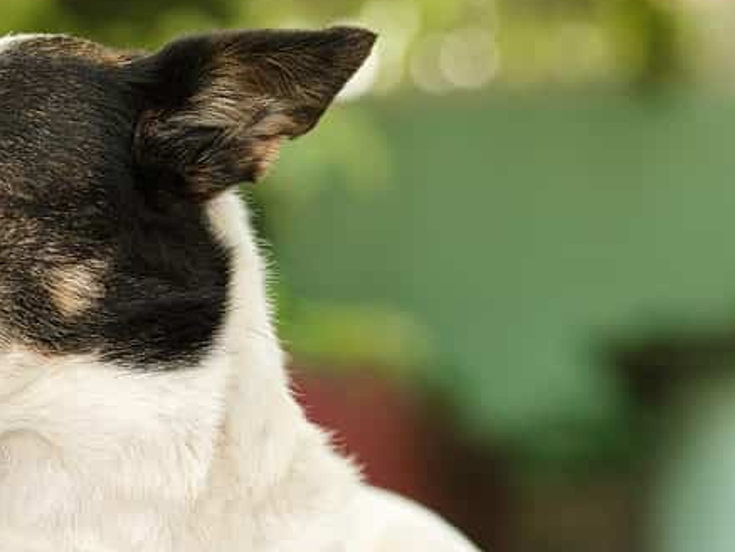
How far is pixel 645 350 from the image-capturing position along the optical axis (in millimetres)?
14342

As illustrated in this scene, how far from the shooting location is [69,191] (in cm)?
315

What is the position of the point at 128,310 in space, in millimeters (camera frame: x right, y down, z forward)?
(-324, 46, 3163)

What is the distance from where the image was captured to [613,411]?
1639 centimetres

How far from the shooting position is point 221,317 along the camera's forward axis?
10.6ft

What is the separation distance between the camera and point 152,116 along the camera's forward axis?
3.23 metres

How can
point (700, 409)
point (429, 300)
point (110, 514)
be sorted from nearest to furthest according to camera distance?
point (110, 514) → point (700, 409) → point (429, 300)

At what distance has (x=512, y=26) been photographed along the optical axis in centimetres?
1729

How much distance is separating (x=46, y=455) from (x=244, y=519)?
28 centimetres

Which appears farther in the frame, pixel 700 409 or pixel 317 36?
pixel 700 409

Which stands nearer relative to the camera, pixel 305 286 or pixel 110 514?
pixel 110 514

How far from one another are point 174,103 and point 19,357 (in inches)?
16.7

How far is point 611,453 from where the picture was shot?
53.6 ft

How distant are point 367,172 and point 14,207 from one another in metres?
12.9

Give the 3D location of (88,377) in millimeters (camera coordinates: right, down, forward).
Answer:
(-377, 137, 3137)

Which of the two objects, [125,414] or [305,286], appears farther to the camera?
[305,286]

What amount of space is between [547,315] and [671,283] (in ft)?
2.96

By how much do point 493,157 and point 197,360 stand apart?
1363 centimetres

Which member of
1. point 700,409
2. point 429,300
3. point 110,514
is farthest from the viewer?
point 429,300

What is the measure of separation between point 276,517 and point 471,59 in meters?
14.7

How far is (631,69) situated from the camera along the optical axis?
16.6 metres

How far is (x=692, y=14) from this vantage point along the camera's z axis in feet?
54.5

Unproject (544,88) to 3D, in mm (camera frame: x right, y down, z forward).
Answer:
(1239, -1318, 16655)
